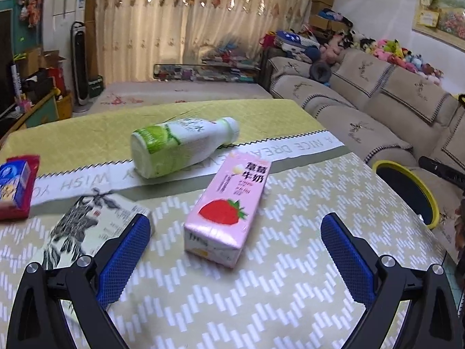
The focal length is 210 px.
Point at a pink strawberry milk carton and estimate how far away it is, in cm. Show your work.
Pixel: (228, 207)
Endpoints: (201, 195), (253, 216)
Apparent size = sqrt((253 - 201)^2 + (216 - 195)^2) = 56 px
Real size ≈ 4.9 cm
Depth = focal length * real size / apparent size = 210 * 4.9 / 56 = 18.4 cm
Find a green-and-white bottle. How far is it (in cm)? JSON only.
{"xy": [180, 146], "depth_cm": 23.2}
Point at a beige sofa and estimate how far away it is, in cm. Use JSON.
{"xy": [389, 97], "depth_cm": 137.2}
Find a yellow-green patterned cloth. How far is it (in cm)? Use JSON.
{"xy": [269, 310], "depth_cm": 14.1}
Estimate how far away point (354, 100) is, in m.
1.726
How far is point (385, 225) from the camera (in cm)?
23.1
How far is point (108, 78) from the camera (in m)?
2.302
